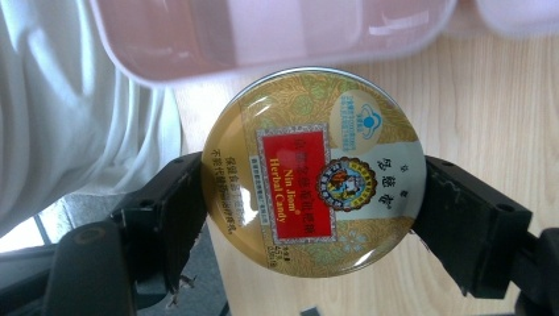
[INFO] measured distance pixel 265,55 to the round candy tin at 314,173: 191 millimetres
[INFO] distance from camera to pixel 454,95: 259 millimetres
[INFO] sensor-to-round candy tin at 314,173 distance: 83 millimetres
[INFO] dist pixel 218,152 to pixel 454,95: 254 millimetres
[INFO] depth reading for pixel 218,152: 85 millimetres
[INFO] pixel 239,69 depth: 253 millimetres
